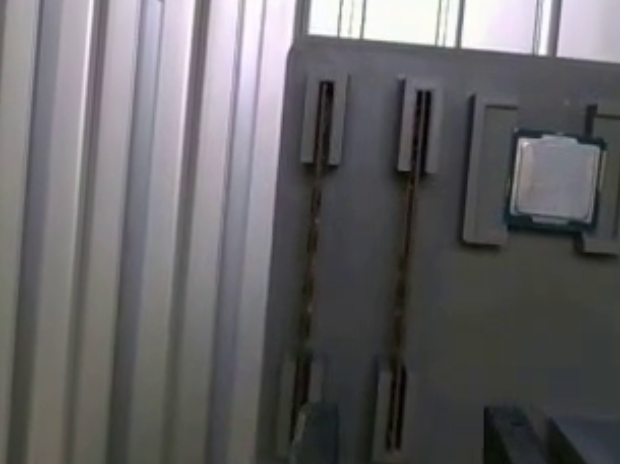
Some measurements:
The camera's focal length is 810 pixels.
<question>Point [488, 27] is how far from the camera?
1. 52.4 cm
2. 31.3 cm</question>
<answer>2.</answer>
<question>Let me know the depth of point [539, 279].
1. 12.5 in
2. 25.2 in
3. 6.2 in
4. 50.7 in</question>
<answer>1.</answer>
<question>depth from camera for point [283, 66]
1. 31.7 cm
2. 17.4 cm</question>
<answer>1.</answer>
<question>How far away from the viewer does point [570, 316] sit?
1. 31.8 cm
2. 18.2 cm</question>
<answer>1.</answer>
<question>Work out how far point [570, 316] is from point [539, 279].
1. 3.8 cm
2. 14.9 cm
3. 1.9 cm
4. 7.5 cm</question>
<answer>3.</answer>
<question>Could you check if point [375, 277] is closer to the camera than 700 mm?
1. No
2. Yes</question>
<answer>2.</answer>
